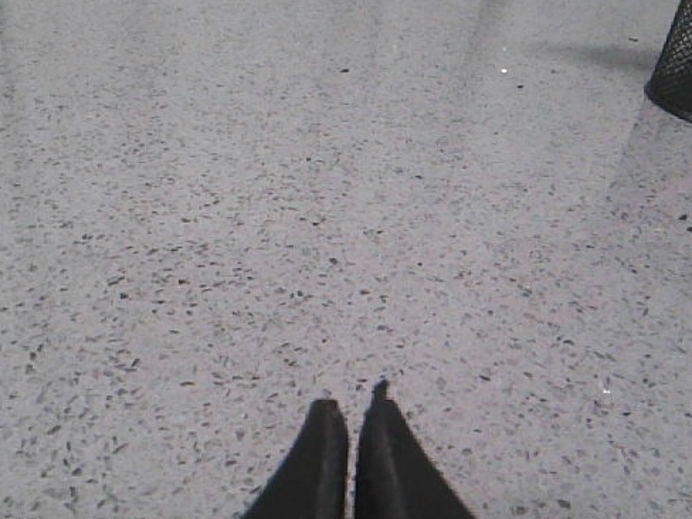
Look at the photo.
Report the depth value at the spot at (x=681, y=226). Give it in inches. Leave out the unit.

10.9

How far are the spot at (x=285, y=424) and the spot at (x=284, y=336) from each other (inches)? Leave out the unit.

1.3

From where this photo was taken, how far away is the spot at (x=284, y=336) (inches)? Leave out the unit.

7.9

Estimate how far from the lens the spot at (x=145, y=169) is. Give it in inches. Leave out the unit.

10.5

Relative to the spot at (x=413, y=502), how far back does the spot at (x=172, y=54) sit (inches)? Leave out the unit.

11.2

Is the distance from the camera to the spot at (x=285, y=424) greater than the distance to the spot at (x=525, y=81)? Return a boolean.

False

